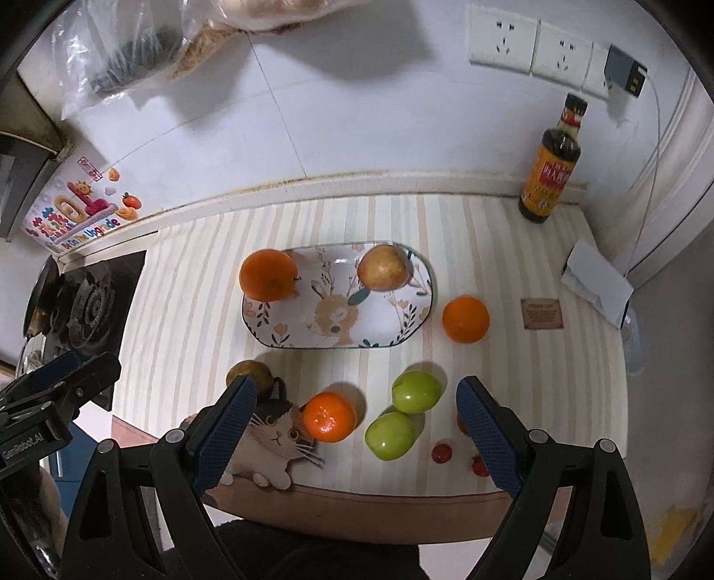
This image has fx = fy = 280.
Range to the worktop near (x=513, y=250) in centimetres? -> 39.6
Determine the distance from the worktop near (x=513, y=250) to the surface at (x=342, y=481). (Unit: centimetres) -> 43.5
what is distance of the surface at (x=215, y=251) to the camera
(Unit: centimetres) -> 49.5
Which one is more distant from the lens: the surface at (x=342, y=481) or the surface at (x=537, y=298)? -> surface at (x=537, y=298)
Which of the surface at (x=414, y=490) and the surface at (x=517, y=218) is the camera farther from? -> surface at (x=517, y=218)
Let me know the depth of the plate near (x=339, y=333). (Unit: centimetres) -> 38.2
Need depth of the surface at (x=557, y=256) from the camera. (Unit: centimetres) -> 37.9
